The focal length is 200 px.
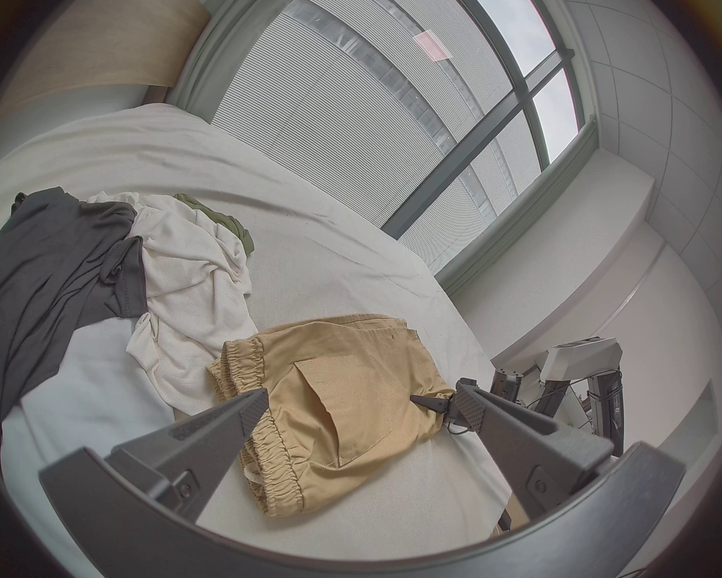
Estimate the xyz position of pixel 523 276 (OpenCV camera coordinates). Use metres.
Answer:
(1.569, -0.120, 1.622)

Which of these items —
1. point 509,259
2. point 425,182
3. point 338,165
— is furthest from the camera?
point 509,259

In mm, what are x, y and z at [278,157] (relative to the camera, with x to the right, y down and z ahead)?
(-450, -722, 933)

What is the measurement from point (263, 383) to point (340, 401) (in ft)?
0.27

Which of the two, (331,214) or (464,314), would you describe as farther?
(464,314)

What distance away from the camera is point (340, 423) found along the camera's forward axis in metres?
0.17

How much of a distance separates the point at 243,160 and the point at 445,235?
152.1 cm

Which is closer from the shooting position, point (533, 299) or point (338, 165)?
point (338, 165)

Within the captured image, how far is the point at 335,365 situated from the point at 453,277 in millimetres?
1860

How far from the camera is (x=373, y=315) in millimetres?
418

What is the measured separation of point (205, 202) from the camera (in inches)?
12.31

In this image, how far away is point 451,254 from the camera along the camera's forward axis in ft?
5.79

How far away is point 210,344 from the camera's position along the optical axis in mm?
163

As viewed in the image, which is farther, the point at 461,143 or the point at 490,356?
the point at 490,356

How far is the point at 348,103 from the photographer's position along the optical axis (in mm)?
856

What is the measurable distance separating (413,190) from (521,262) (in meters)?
1.32

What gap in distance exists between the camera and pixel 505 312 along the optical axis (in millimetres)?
1678

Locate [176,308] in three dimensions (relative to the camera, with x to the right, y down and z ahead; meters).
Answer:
(-0.177, 0.018, 0.150)

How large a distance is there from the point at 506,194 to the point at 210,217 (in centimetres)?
204.2

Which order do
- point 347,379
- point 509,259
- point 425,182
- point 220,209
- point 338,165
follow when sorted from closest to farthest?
point 347,379 → point 220,209 → point 338,165 → point 425,182 → point 509,259

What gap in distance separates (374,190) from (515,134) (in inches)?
48.94

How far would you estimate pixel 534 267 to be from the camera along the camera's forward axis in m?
1.57

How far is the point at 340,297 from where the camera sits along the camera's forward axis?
1.404 ft
